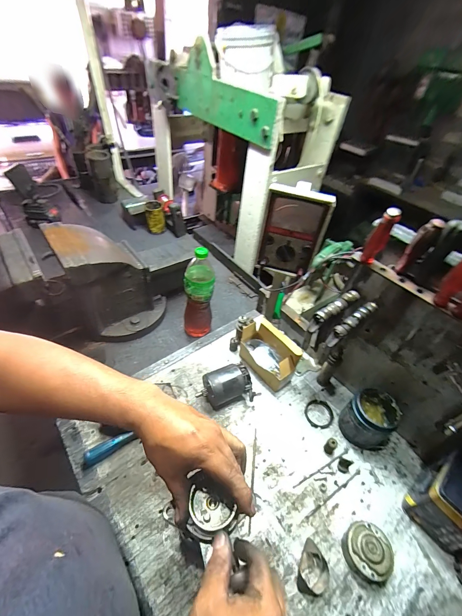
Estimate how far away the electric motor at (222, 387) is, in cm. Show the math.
Opposite edges: (195, 396), (250, 377)
Actual span ≈ 13.2 cm
Apparent span = √((250 - 195)² + (396 - 377)²) = 58 px
Focal length ≈ 280 px
Distance from the camera = focal length × actual span / apparent span = 280 × 13.2 / 58 = 63.7 cm
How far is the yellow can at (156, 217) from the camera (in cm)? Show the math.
Opposite edges: (152, 200), (158, 234)
Actual span ≈ 14.1 cm
Apparent span = √((158 - 152)² + (234 - 200)²) = 35 px
Distance from the camera = focal length × actual span / apparent span = 280 × 14.1 / 35 = 112.8 cm
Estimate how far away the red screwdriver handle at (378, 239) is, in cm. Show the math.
Opposite edges: (395, 207), (364, 263)
Actual span ≈ 10.2 cm
Apparent span = √((395 - 364)² + (263 - 207)²) = 64 px
Distance from the camera = focal length × actual span / apparent span = 280 × 10.2 / 64 = 44.6 cm
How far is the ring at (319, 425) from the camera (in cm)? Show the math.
Opposite edges: (316, 398), (316, 428)
Actual span ≈ 6.9 cm
Apparent span = 428 - 398 = 30 px
Distance from the camera = focal length × actual span / apparent span = 280 × 6.9 / 30 = 64.4 cm
